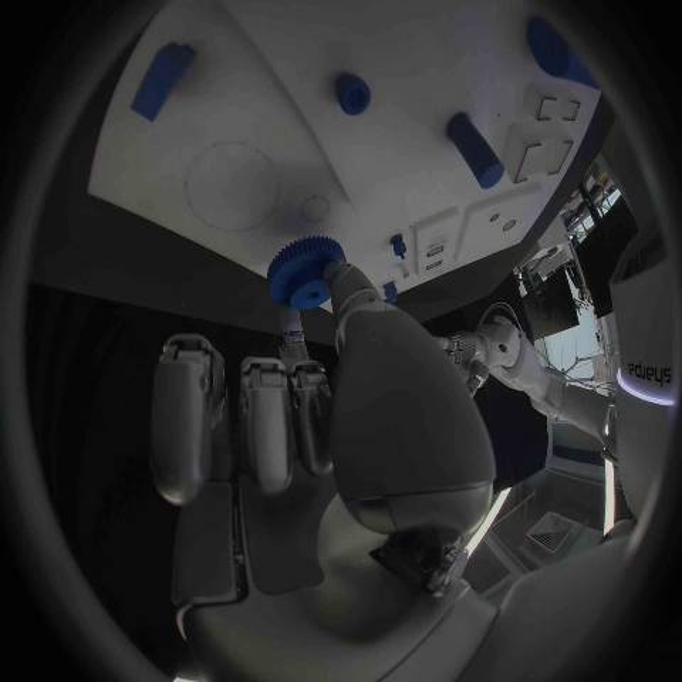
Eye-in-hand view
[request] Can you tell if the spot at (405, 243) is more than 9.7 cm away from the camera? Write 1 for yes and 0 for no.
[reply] 1
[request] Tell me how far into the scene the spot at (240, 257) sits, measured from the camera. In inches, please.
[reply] The depth is 6.2 in.
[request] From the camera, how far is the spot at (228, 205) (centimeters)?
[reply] About 10.6 cm.
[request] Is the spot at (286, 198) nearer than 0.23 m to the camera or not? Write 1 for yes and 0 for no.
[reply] 1
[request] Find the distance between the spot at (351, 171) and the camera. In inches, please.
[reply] I'd say 3.9 in.
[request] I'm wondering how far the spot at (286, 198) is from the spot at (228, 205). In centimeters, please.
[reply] Around 4.1 cm.
